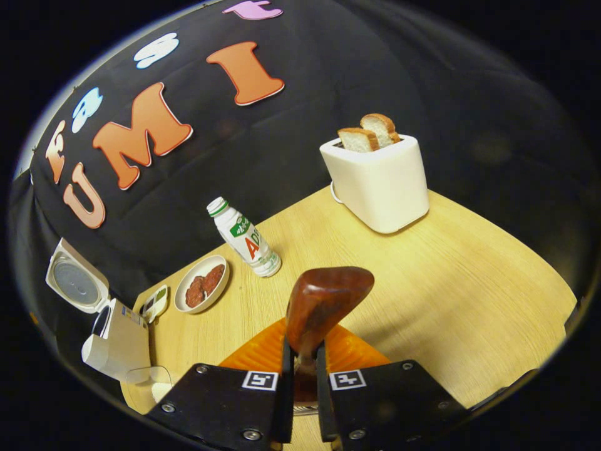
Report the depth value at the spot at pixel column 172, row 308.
around 44.9 centimetres
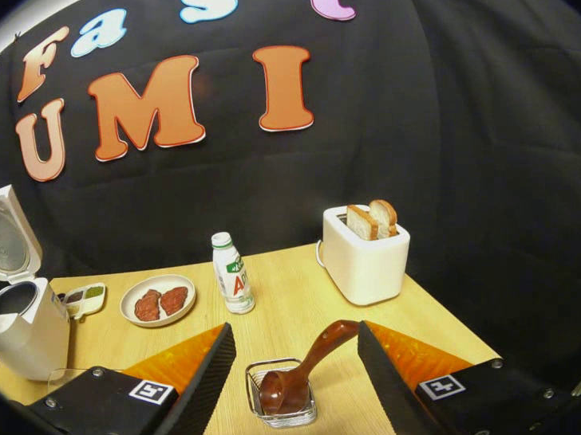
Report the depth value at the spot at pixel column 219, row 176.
around 70.4 centimetres
